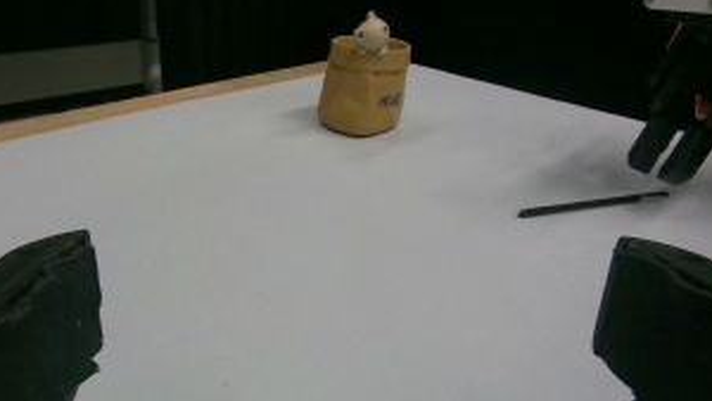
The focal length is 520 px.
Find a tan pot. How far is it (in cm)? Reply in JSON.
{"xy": [359, 107], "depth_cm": 46.5}
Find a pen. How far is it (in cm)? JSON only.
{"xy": [589, 205], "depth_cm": 38.6}
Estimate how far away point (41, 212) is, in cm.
32.8
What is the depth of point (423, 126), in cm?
52.2
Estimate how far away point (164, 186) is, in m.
0.372
